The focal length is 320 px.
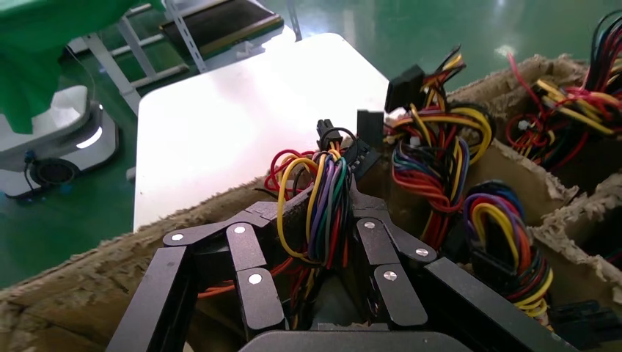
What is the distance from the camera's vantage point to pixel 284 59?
86.1 cm

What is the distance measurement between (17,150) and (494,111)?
194.9cm

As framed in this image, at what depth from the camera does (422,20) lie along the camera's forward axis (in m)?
2.22

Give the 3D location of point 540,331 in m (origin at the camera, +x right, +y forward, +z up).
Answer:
(0.061, 0.085, -0.041)

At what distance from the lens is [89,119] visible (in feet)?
5.29

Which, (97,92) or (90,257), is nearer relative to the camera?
(90,257)

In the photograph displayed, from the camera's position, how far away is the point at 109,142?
1690 mm

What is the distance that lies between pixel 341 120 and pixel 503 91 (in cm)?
43.2

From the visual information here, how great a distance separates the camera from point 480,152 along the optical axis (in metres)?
0.19

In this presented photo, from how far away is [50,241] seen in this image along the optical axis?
144.8 cm

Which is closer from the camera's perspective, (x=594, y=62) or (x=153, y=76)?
(x=594, y=62)

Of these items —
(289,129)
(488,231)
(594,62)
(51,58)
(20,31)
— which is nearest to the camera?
(488,231)

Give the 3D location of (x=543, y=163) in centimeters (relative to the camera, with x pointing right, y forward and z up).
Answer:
(16.2, 22.2, 1.1)

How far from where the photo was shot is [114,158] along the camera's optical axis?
68.90 inches

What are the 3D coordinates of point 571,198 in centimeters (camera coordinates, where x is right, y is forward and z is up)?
(15.0, 18.4, -1.1)

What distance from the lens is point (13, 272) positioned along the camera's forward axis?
1.37 meters

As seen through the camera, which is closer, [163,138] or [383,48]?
[163,138]

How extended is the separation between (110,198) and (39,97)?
0.56 m

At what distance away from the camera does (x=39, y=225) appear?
1531 millimetres

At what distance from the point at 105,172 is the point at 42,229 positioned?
14.86 inches

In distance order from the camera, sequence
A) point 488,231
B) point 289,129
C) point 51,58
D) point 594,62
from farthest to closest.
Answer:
point 51,58, point 289,129, point 594,62, point 488,231

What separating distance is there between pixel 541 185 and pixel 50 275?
0.29 metres

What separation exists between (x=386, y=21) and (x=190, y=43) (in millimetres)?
1573
